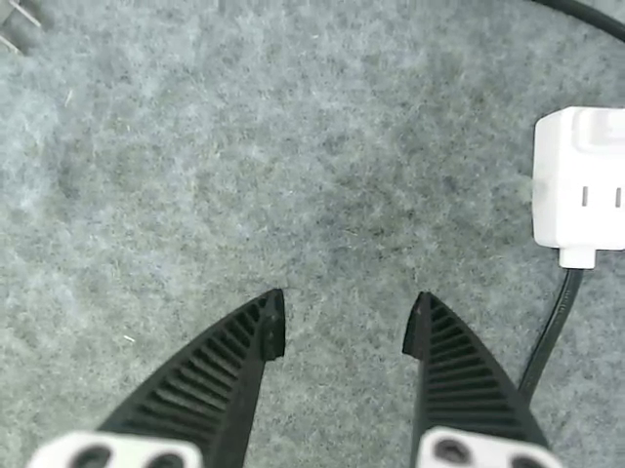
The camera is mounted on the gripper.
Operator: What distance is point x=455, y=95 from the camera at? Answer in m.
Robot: 0.168 metres.
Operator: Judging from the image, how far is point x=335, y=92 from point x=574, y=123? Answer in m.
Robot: 0.084 metres.
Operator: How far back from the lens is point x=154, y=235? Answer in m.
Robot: 0.168 metres.
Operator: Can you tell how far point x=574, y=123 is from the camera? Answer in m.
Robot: 0.152 metres.
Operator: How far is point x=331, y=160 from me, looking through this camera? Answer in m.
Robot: 0.168 metres.
